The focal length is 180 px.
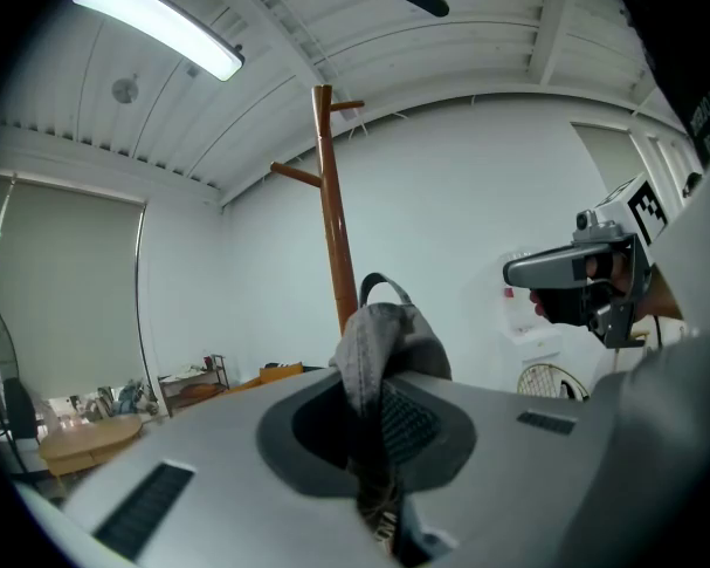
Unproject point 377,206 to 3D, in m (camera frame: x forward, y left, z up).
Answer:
(1.173, -0.156, 0.543)

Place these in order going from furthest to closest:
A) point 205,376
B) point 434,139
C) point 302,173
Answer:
point 205,376
point 434,139
point 302,173

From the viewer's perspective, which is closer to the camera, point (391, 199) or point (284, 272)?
point (391, 199)

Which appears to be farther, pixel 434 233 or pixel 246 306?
pixel 246 306

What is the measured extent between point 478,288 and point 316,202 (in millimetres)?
1351

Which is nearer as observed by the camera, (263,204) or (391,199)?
(391,199)

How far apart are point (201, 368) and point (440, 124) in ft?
9.692

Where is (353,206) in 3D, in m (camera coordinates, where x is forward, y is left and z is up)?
(1.231, 0.009, 0.568)

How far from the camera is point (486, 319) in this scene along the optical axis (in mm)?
933

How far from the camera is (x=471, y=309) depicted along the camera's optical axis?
0.965 metres

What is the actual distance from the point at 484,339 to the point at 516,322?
0.754ft

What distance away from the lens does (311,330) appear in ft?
4.468

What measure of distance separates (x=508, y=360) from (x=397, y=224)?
3.791 feet

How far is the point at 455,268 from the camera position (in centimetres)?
100.1

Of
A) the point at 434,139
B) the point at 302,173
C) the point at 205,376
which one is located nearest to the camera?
the point at 302,173

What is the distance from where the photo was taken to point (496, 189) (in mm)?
893

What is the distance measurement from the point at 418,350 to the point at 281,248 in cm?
157.9

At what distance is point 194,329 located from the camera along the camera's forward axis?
1345mm

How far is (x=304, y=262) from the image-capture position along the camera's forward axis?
4.560 ft

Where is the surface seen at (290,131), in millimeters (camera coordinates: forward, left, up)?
(1217, 570, 1344)

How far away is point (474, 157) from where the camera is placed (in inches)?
36.62

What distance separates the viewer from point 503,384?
2.829 feet

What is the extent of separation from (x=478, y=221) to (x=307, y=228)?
125.9cm
